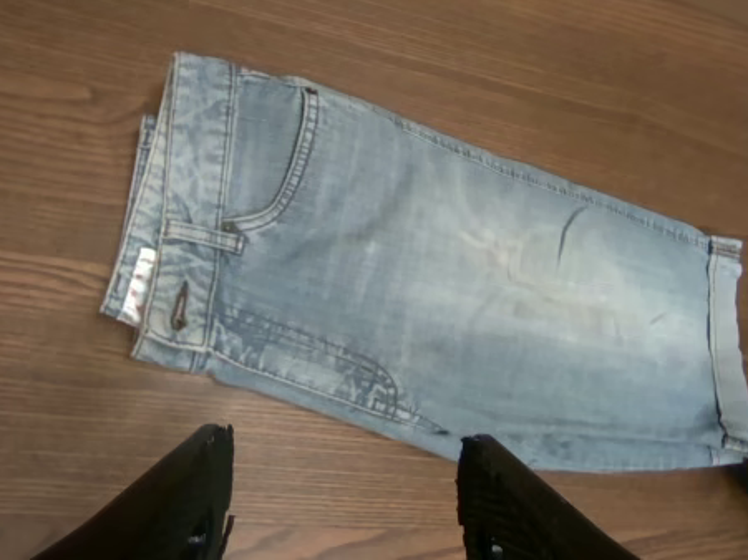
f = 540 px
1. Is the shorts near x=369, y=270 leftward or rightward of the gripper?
right
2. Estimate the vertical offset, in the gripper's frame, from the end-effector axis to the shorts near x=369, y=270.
down by 10.0 cm
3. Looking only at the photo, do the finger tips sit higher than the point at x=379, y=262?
no
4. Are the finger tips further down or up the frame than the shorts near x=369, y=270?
down
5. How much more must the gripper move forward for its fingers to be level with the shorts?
26.9 cm
